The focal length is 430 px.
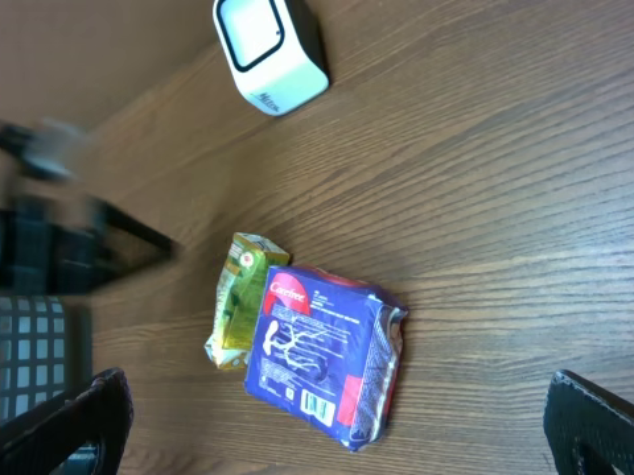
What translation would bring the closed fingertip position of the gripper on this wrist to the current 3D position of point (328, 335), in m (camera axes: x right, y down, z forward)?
(0.005, 0.043, 0.243)

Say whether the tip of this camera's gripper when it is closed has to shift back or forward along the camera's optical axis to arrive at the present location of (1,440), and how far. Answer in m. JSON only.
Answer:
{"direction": "back", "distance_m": 0.030}

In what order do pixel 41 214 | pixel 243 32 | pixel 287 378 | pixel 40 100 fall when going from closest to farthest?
pixel 41 214, pixel 287 378, pixel 243 32, pixel 40 100

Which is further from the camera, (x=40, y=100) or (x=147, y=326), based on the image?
(x=40, y=100)

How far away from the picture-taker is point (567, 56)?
1.033 feet

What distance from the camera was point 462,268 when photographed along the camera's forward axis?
0.341 m

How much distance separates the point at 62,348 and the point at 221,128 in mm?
406

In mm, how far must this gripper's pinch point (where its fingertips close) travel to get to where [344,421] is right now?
249

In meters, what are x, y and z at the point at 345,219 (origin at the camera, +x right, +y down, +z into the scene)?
(0.028, -0.018, 0.420)

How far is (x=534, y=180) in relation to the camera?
1.039 feet

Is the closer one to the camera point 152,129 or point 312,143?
point 312,143

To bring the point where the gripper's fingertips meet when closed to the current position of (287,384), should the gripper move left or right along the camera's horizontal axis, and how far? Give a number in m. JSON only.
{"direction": "left", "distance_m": 0.028}

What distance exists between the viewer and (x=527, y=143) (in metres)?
0.324

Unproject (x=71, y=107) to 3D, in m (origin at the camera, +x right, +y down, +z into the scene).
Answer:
(-0.447, -0.238, 0.796)

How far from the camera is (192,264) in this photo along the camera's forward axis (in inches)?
22.05

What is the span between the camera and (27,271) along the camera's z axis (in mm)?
295

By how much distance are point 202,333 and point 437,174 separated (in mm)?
337

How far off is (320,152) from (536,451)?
32.6 cm

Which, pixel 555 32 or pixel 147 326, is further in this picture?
pixel 147 326

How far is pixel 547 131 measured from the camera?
316 millimetres

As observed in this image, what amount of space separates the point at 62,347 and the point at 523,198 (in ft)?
2.155

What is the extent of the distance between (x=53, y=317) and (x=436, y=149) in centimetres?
60.5

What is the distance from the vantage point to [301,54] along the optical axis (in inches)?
16.33

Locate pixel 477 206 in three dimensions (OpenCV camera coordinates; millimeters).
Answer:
(130, -25, 341)

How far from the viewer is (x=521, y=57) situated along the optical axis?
0.337 meters

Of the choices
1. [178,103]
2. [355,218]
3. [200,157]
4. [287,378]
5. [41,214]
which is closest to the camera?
[41,214]

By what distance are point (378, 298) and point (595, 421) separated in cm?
24.8
